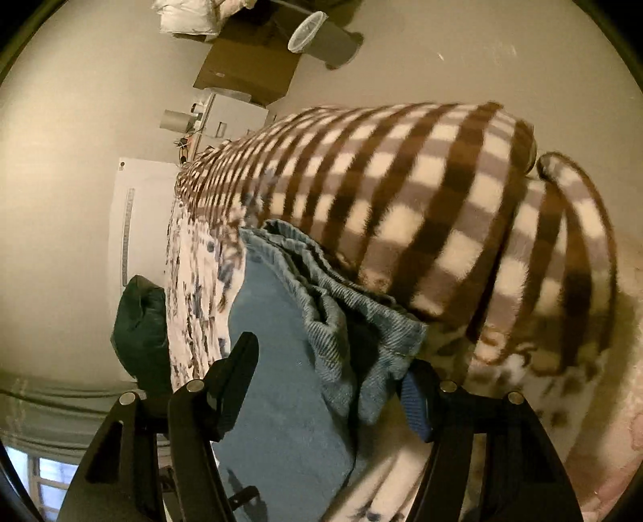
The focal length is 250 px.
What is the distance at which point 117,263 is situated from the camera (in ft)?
4.614

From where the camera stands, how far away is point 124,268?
1.438 meters

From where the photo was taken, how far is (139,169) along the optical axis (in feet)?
4.421

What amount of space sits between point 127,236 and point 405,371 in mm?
1981

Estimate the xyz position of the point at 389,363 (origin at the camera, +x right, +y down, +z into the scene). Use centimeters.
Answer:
(2.7, 3.5, 8.6)

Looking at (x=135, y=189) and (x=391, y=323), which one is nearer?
(x=391, y=323)

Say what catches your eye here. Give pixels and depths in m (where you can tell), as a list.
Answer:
- grey bin (326, 40)
- pants (281, 402)
- dark green cloth (141, 333): 1.328 m
- cardboard box (249, 68)

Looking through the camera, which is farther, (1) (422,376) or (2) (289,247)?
(2) (289,247)

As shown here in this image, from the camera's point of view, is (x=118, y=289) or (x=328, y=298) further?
(x=118, y=289)

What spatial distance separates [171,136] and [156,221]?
26.45 inches

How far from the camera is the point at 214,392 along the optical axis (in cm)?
6.9

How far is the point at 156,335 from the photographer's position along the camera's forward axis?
1.356 metres

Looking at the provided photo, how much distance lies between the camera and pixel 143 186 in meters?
1.403

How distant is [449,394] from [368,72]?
1234 mm

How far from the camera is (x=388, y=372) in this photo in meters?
0.087

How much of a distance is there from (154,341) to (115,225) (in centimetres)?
90.7

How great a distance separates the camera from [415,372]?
81 millimetres

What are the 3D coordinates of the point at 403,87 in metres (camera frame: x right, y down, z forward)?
(0.313, -0.685, 0.691)
